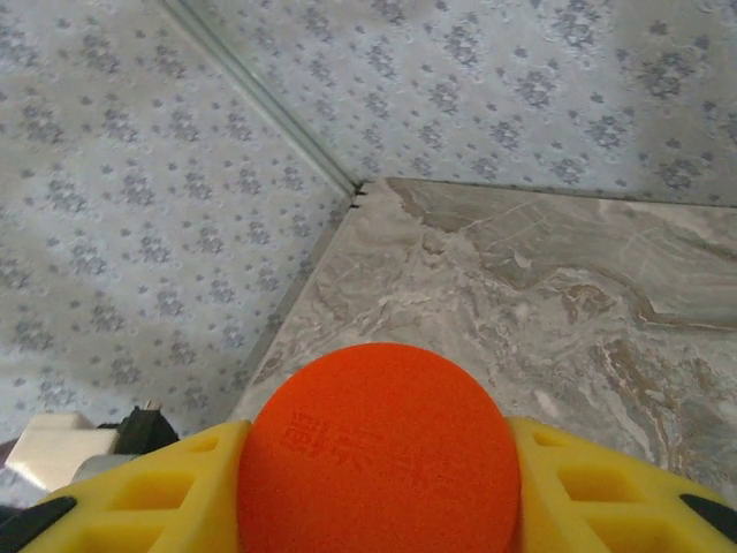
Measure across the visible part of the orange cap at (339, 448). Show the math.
Physical span ~ 5.0 cm
Edge pixels: (244, 448), (514, 448)
Span in pixels = 514 - 244 = 270 px
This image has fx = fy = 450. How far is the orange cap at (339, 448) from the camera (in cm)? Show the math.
Depth = focal length * physical span / span in pixels = 450 * 5.0 / 270 = 8.3 cm
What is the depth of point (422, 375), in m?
0.091
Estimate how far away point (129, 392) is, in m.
0.674
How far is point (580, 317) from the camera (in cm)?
48.4
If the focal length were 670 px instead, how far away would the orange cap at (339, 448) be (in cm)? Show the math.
Depth = focal length * physical span / span in pixels = 670 * 5.0 / 270 = 12.4 cm
